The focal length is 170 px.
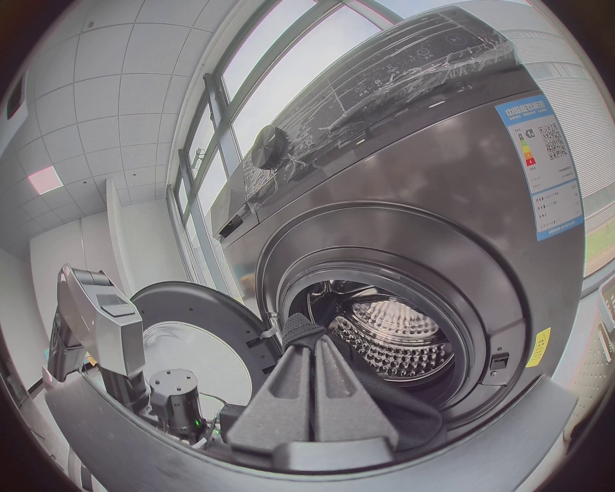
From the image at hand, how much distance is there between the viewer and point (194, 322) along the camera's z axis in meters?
0.288

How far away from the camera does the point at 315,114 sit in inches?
5.85

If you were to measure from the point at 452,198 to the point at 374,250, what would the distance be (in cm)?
8.9

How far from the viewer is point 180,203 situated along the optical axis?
3054 mm

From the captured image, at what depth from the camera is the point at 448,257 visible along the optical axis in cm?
12.1

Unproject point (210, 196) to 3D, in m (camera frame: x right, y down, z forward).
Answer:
(-1.287, -0.649, 1.958)

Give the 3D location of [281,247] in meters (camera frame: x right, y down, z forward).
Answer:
(-0.040, 0.002, 0.252)

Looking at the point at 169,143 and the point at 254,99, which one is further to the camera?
the point at 169,143

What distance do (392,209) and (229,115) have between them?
6.156ft

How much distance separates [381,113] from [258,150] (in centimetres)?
16.0

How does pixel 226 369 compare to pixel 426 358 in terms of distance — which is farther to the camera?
pixel 426 358

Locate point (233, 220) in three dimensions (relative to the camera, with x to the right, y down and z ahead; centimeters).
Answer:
(-14.5, -4.9, 30.4)

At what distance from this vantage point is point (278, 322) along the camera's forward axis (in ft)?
1.107

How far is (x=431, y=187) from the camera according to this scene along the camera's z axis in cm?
11.1

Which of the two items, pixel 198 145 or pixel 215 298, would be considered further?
pixel 198 145

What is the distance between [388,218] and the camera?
0.145 m

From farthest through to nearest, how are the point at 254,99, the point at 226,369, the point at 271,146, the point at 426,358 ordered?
the point at 254,99, the point at 426,358, the point at 226,369, the point at 271,146

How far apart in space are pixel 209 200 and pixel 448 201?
2421 millimetres

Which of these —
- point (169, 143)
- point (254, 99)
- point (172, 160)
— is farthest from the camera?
point (172, 160)

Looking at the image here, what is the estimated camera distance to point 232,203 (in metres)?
0.294

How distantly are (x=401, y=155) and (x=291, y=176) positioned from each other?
0.397 feet

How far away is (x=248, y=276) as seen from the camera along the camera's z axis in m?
0.345

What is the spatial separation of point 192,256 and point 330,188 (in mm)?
3815
